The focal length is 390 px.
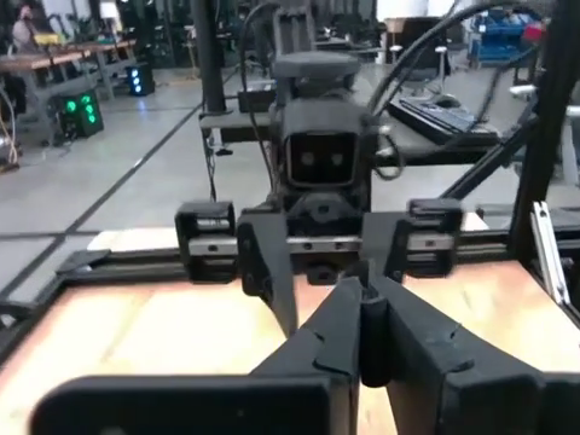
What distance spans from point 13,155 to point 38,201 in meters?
1.024

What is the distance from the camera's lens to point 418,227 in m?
0.246

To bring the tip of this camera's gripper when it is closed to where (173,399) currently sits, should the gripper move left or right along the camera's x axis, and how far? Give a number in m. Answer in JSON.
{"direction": "left", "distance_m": 0.032}

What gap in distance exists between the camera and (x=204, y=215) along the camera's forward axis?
24.7cm

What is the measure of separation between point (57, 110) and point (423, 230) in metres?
4.862

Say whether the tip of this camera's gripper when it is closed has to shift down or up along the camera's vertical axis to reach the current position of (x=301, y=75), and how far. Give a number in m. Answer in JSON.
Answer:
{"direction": "up", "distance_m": 0.121}

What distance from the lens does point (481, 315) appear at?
499mm

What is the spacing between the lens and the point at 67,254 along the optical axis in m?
2.375

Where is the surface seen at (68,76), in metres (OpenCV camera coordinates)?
(-2.615, -1.674, 4.939)

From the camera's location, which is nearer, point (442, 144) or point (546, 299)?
point (546, 299)

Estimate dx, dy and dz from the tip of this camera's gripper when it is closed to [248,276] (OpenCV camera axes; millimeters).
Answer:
(-47, 16, 136)

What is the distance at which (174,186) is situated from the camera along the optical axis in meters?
3.138

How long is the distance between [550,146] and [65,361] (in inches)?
27.12

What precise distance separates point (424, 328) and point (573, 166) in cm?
207.0

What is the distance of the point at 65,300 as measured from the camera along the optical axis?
1.986 feet

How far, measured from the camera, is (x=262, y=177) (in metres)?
3.160

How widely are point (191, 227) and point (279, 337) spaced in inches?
11.53

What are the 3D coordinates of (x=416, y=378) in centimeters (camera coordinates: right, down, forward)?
(2.3, 3.0, 6.9)

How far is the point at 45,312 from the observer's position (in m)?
0.576

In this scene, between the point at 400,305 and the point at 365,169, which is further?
the point at 365,169

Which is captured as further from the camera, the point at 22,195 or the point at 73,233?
the point at 22,195

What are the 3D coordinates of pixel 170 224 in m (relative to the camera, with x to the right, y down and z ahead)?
(-0.753, 0.043, 2.601)

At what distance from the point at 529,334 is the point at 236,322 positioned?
38.1 centimetres

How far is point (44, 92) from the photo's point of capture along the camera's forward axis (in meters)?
4.138

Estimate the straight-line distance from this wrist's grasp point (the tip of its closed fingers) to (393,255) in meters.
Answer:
0.123

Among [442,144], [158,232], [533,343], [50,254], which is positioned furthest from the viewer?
[50,254]

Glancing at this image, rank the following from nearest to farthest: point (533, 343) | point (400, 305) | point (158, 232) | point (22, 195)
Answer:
point (400, 305) < point (533, 343) < point (158, 232) < point (22, 195)
